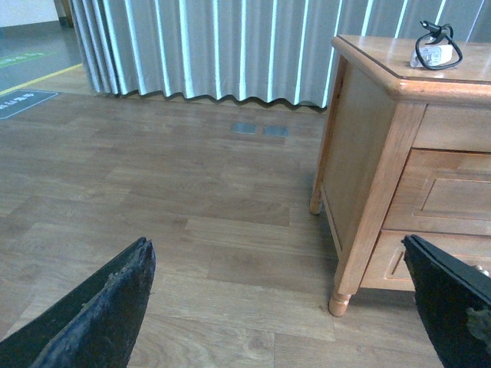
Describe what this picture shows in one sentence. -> A room with a wood-look floor, a wooden cabinet with drawers on the right holding a white item with a black cord, and a pale blue curtain at the back, with dark gripper fingers at the bottom corners.
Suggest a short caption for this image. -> Wooden cabinet beside an open floor
Lateral offset direction of the white charger at column 431, row 54 relative to the TCP: left or right? -> Hmm, right.
How far past the fingertips, in the pointing direction, is the white charger at column 431, row 54? -> Something like 0.364 metres.
To aim straight at the white charger at column 431, row 54, how far up or down in the tool frame should the gripper travel? -> Jog 0.019 metres up.
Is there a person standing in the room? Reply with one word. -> No
